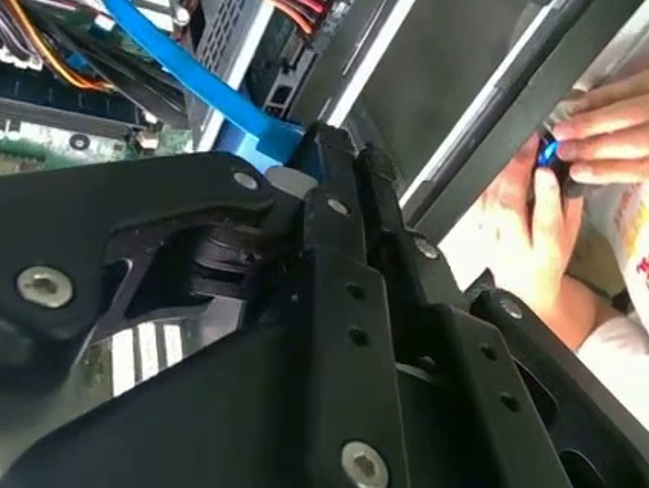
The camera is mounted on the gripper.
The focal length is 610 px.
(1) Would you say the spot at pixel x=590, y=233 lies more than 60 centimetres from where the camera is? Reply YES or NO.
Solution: YES
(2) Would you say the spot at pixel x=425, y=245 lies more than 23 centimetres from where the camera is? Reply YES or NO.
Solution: NO
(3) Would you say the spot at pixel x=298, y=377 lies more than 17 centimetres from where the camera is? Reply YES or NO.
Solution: NO
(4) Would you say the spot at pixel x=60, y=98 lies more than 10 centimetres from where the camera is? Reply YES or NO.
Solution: YES
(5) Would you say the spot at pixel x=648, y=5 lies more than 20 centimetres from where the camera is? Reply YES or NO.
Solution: YES
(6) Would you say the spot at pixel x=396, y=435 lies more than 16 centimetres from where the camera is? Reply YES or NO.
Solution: NO
